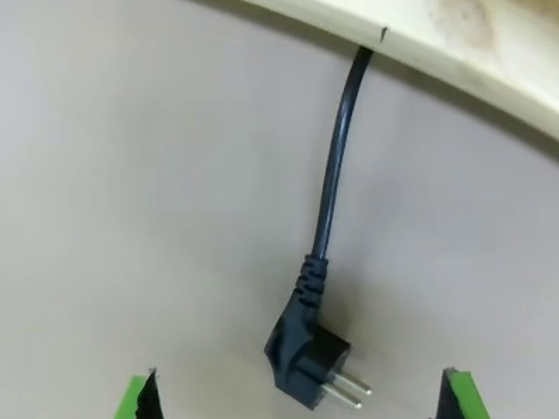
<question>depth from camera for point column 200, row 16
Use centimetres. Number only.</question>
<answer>25.9</answer>
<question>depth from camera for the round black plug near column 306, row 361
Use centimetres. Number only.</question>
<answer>21.7</answer>
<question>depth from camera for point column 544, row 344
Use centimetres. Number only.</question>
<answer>23.1</answer>
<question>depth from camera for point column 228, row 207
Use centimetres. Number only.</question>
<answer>25.2</answer>
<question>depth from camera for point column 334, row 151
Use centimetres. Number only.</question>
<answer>23.3</answer>
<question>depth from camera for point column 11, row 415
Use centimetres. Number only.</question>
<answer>26.0</answer>
